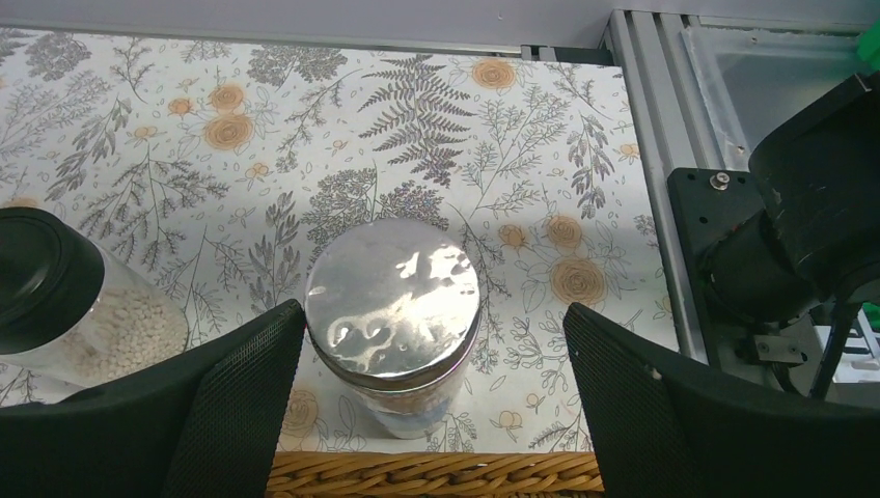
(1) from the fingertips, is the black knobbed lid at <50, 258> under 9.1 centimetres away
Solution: no
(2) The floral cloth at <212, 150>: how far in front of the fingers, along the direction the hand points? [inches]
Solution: 8.4 inches
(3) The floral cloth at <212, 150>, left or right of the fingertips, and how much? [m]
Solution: left: 0.185 metres
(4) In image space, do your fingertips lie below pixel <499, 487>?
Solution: no
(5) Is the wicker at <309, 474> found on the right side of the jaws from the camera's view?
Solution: no
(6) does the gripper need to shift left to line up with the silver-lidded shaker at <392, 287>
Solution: yes
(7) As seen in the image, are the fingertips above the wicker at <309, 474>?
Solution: yes
